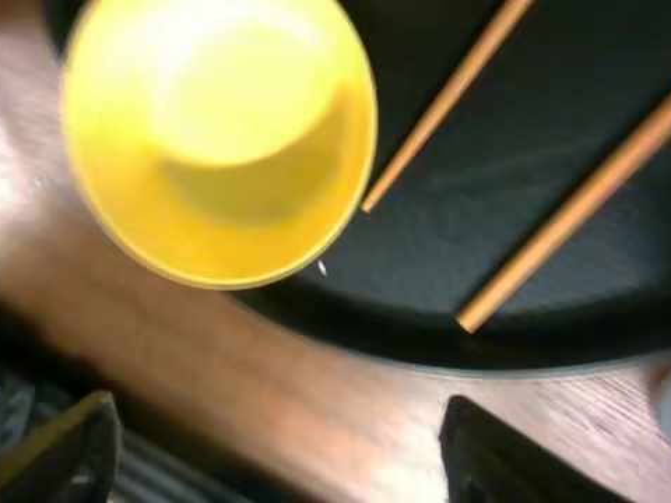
Does moving the round black tray at x=621, y=299 to the image centre require decreasing its x-coordinate? yes
After a quarter turn to the left, which edge would the yellow bowl at x=220, y=102 be closer to, the bottom or top? bottom
